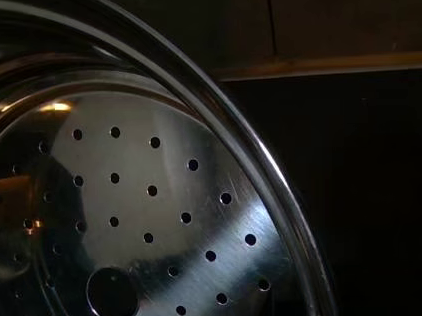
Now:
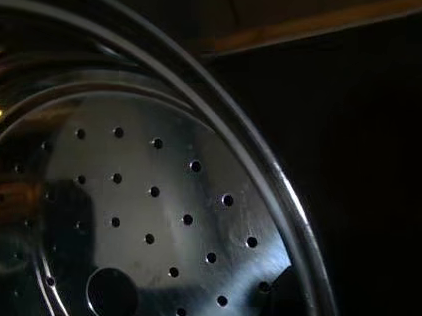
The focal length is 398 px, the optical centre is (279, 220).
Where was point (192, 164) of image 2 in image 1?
moved
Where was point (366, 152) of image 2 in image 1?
[379, 191]
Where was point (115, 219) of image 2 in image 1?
moved
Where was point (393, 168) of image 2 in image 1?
[403, 210]
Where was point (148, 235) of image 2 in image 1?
moved
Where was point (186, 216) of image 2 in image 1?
moved
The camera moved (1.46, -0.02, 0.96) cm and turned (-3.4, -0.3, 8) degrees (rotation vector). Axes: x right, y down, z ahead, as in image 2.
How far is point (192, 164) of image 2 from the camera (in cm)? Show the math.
Same point in image 1: it moved, so can't triangulate
Depth ≈ 16.4 cm
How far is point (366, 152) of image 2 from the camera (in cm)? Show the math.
Same point in image 1: (379, 191)
Lens distortion: small
With the camera's turn undone = (379, 191) rotated by (3.4, 0.3, -8) degrees = (375, 153)
Disparity in x = 375 - 366 = 9 px, too small to triangulate
Depth ≈ 55.4 cm
